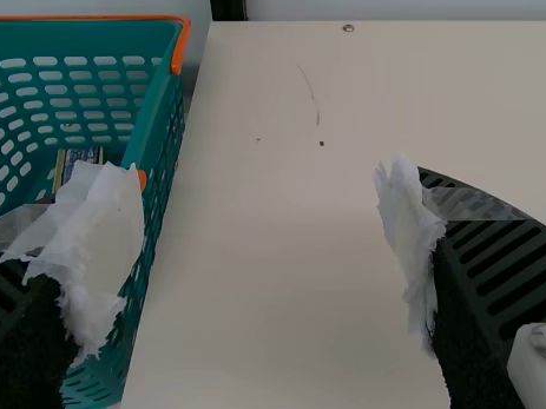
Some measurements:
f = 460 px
Q1. Which has the larger distance to the camera, the spot at (11,310) or the teal basket at pixel (159,159)?
A1. The teal basket at pixel (159,159) sits farther back.

Q2. Check which of the spot at (183,337) and the spot at (248,111) is farther from the camera.
A2. The spot at (248,111) is further.

Q3. Of the spot at (162,301) and the spot at (287,72), which lies nearer to the camera?
A3. The spot at (162,301), by the look of it.

Q4. Is the spot at (274,150) in excess of 90 centimetres from the lens?
A4. No

